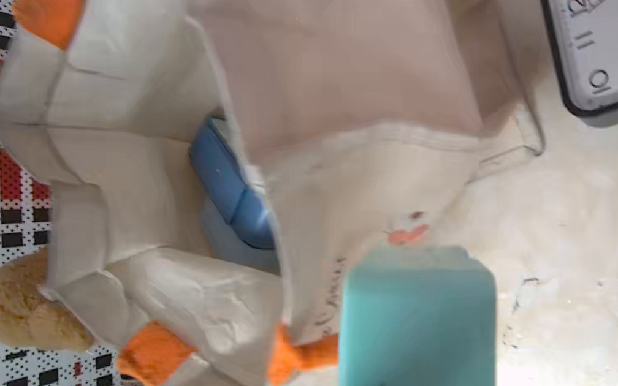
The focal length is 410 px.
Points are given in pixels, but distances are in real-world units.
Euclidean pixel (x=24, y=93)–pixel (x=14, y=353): 19 inches.
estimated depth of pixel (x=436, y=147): 8 inches.
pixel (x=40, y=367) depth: 28 inches.
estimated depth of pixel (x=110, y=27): 14 inches.
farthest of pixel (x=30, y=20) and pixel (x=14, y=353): Pixel (x=14, y=353).
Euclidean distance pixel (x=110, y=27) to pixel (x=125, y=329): 8 inches.
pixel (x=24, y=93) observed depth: 14 inches.
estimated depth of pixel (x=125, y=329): 12 inches.
